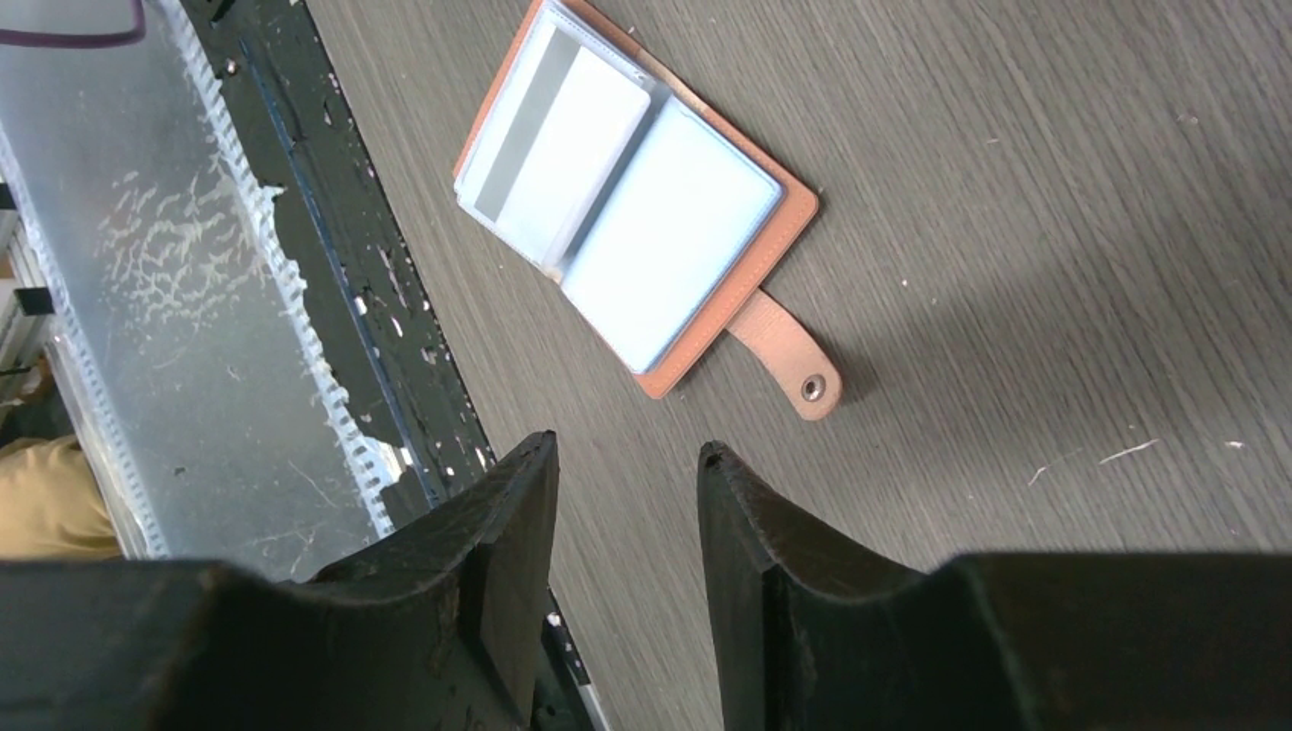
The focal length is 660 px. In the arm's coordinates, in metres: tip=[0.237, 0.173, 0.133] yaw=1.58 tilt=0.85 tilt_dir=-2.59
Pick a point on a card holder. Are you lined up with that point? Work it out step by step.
Card holder: at (661, 323)
Spot straight below the gripper: (785, 374)
Gap right in the picture ≈ -0.051 m
Gap up in the picture ≈ 0.017 m
Picture right, in the arm's axes = (cos(yaw), sin(yaw)) = (cos(1.58), sin(1.58)) = (-0.009, 1.000)
Picture up, in the arm's axes = (-sin(yaw), cos(yaw)) = (-1.000, -0.009)
Move = gap right × picture right + gap up × picture up = -0.051 × (-0.009, 1.000) + 0.017 × (-1.000, -0.009) = (-0.017, -0.051) m
New position = tip + move = (0.237, 0.173) + (-0.017, -0.051) = (0.220, 0.122) m
Length of the move = √((-0.017)² + (-0.051)²) = 0.054 m
Lined up (within 0.02 m)? 0.054 ≥ 0.02, so no
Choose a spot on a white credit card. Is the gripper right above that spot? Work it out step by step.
White credit card: at (692, 198)
Spot straight below the gripper: (785, 374)
Gap right in the picture ≈ -0.037 m
Gap up in the picture ≈ 0.065 m
Picture right, in the arm's axes = (cos(yaw), sin(yaw)) = (cos(1.58), sin(1.58)) = (-0.009, 1.000)
Picture up, in the arm's axes = (-sin(yaw), cos(yaw)) = (-1.000, -0.009)
Move = gap right × picture right + gap up × picture up = -0.037 × (-0.009, 1.000) + 0.065 × (-1.000, -0.009) = (-0.065, -0.038) m
New position = tip + move = (0.237, 0.173) + (-0.065, -0.038) = (0.172, 0.135) m
Length of the move = √((-0.065)² + (-0.038)²) = 0.075 m
Lined up (within 0.02 m)? 0.075 ≥ 0.02, so no
